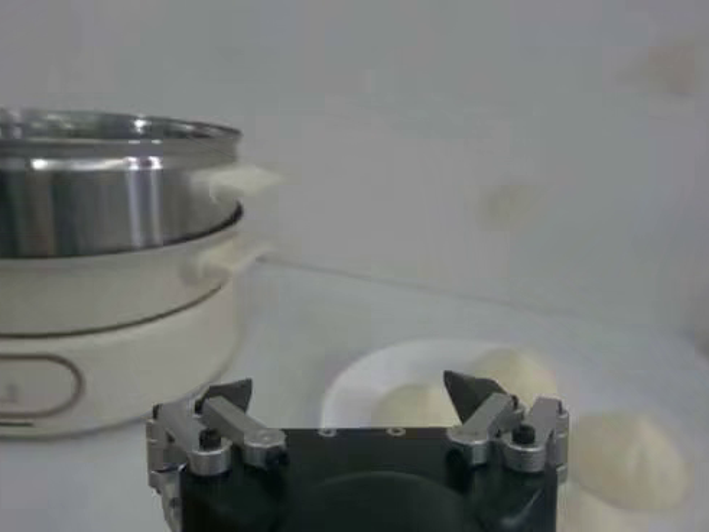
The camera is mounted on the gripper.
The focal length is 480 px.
**Tell me whether the surface at (283, 466) is closer to the camera than the surface at (630, 286). Return JSON.**
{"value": true}

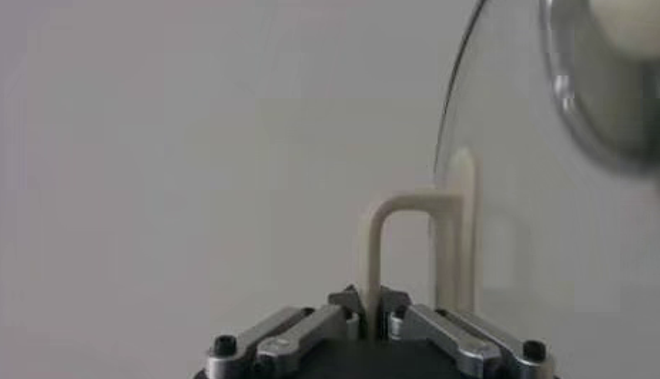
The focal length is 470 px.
**Tell me whether the surface at (6, 235) is closer to the camera than the surface at (519, 190). Return JSON.**
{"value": false}

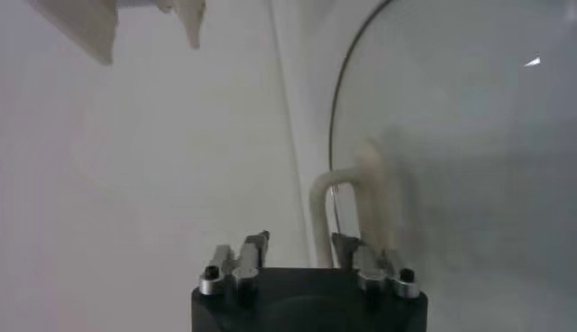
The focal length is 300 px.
**Tell me whether the surface at (10, 114) is closer to the camera than the surface at (472, 223). Return JSON.**
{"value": false}

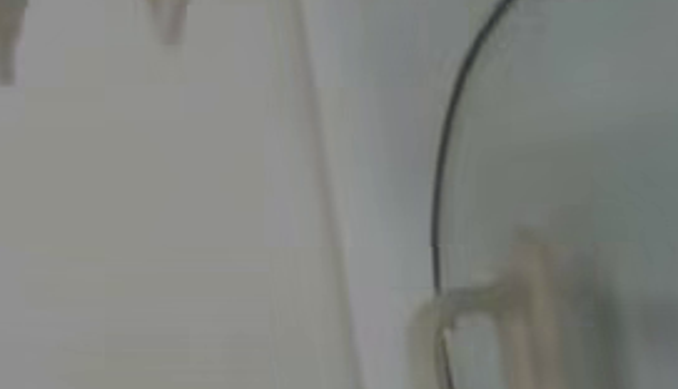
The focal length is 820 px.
**Tell me whether the surface at (479, 108) is closer to the camera than the surface at (123, 1). Return JSON.**
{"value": true}

